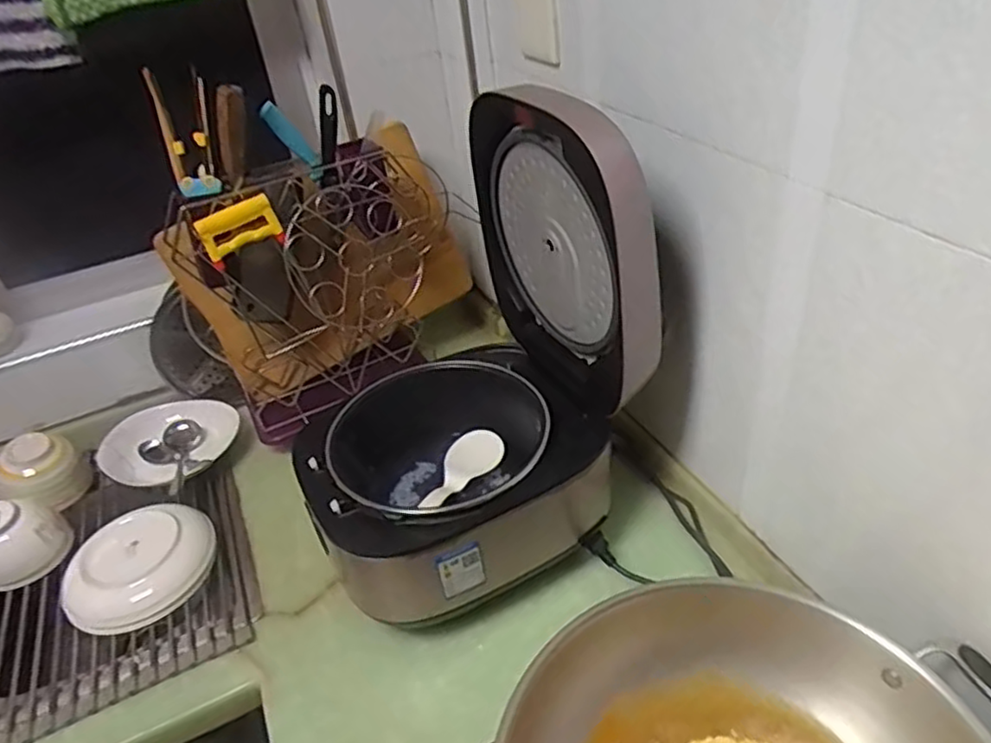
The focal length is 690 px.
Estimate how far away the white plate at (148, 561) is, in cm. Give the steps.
Opposite edges: (63, 612), (212, 523)
Actual size ~ 21.5 cm
Size in the image = sqrt((212 - 63)**2 + (612 - 523)**2) = 174 px
Distance = focal length * actual size / size in the image = 690 * 21.5 / 174 = 85.3 cm
